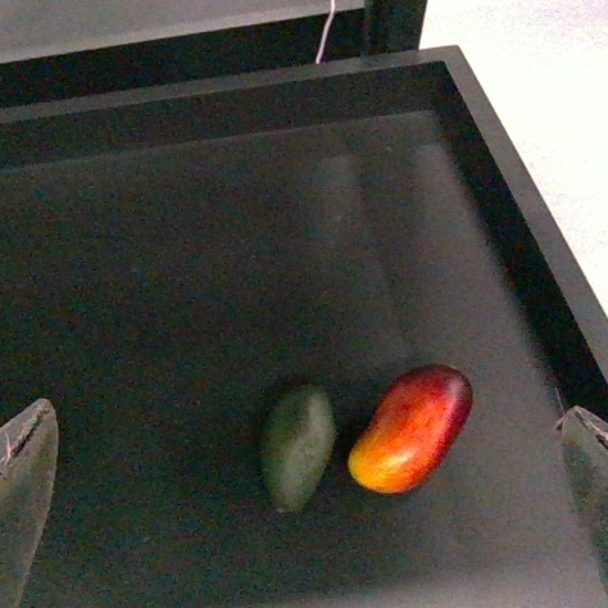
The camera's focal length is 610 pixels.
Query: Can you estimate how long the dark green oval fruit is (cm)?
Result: about 9.3 centimetres
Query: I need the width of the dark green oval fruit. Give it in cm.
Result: about 5.1 centimetres
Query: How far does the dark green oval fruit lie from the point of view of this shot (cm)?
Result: about 43.6 centimetres
